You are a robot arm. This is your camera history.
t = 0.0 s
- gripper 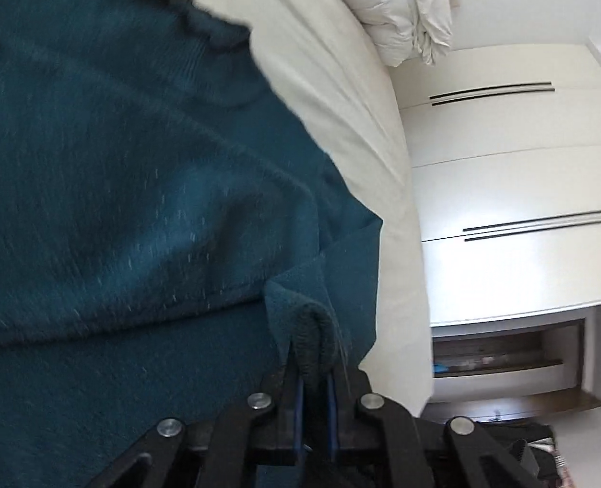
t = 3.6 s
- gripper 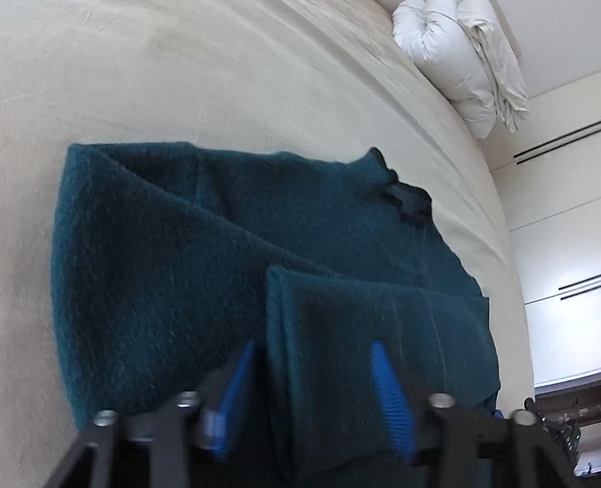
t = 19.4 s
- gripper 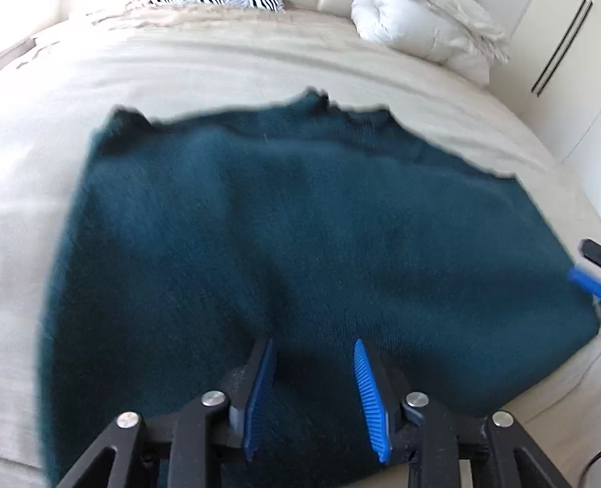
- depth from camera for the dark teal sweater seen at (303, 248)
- 0.5 ft
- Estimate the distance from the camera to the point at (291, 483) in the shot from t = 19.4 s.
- 0.3 ft
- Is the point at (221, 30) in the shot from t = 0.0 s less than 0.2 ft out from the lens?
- no
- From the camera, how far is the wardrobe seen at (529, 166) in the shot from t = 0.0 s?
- 4.1 ft
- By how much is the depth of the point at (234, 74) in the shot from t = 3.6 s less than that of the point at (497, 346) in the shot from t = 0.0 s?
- 9.5 ft
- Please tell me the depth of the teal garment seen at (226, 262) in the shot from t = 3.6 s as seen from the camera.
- 0.4 ft
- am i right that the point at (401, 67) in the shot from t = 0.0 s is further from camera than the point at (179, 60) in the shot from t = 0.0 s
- yes
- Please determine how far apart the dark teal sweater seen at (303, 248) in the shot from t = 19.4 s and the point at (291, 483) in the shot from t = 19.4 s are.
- 0.4 ft
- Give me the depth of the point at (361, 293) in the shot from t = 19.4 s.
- 0.5 ft
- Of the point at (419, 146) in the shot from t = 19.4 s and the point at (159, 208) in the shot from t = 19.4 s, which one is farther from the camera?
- the point at (419, 146) in the shot from t = 19.4 s
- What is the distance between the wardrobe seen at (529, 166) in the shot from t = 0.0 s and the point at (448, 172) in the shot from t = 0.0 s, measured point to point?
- 1.7 ft
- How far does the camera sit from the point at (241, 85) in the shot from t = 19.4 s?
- 1.0 ft
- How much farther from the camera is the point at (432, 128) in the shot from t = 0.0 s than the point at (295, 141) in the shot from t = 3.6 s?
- 4.6 ft
